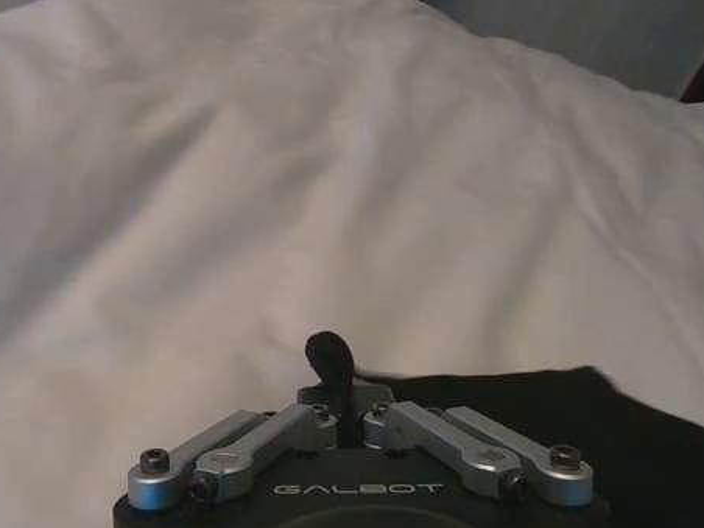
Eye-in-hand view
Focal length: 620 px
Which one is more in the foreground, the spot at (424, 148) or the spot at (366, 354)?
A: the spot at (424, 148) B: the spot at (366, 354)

B: the spot at (366, 354)

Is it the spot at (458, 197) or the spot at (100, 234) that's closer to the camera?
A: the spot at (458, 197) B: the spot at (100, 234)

B: the spot at (100, 234)

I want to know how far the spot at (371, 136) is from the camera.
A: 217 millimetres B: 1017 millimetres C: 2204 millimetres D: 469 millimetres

D: 469 millimetres

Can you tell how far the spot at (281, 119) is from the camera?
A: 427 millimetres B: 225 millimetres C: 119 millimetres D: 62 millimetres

A: 427 millimetres

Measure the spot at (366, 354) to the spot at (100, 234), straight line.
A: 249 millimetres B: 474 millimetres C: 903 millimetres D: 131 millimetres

D: 131 millimetres

